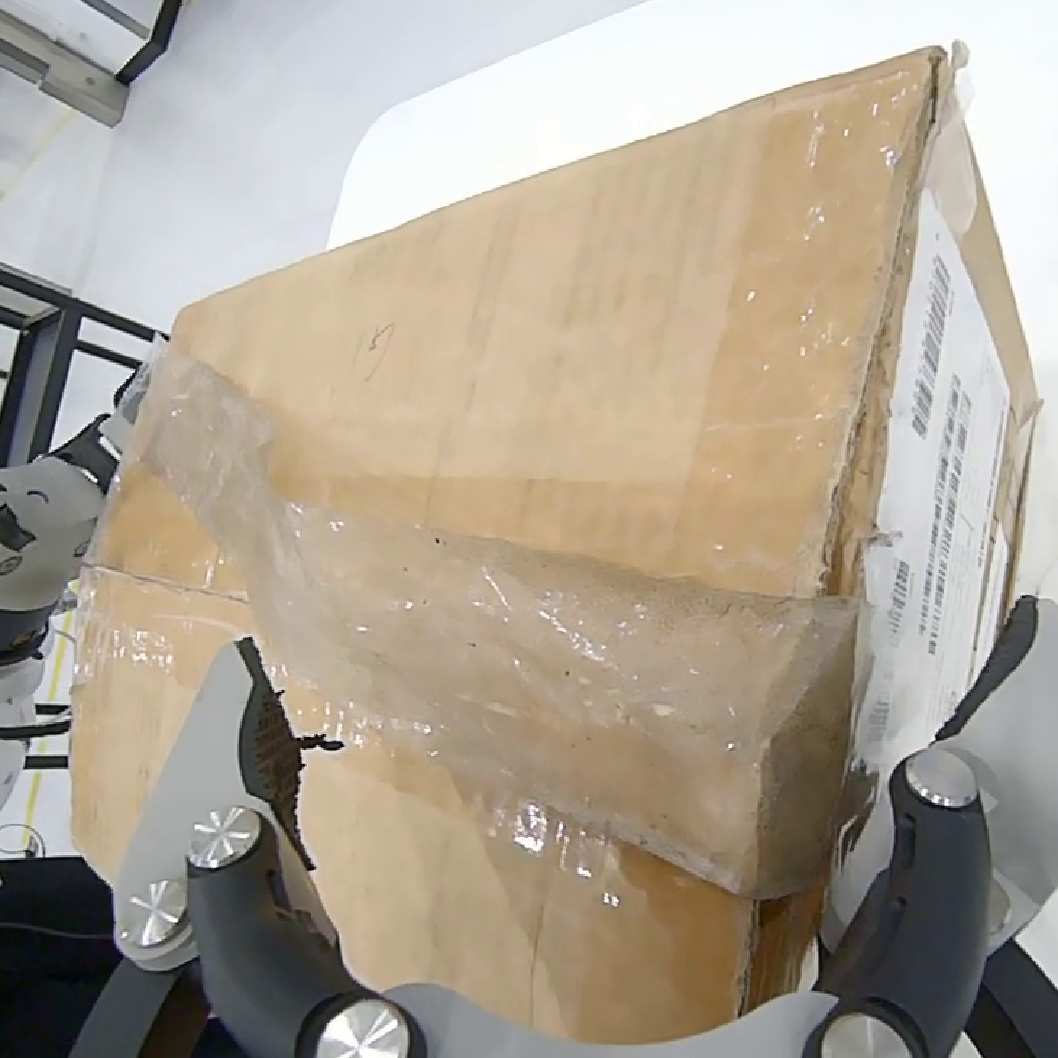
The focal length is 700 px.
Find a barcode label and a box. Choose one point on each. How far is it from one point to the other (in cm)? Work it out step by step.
Barcode label: pixel (940, 280), depth: about 12.2 cm
Box: pixel (546, 481), depth: about 14.8 cm
Offset in the image plane: about 8.2 cm
Depth offset = 14.8 - 12.2 = 2.6 cm
Distance = sqrt(offset in the image plane^2 + depth offset^2) = sqrt(8.2^2 + 2.6^2) = 8.6 cm
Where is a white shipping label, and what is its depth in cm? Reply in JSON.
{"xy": [932, 556], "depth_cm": 13.8}
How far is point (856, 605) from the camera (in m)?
0.109
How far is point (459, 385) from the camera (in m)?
0.171
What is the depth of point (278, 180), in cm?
219.2
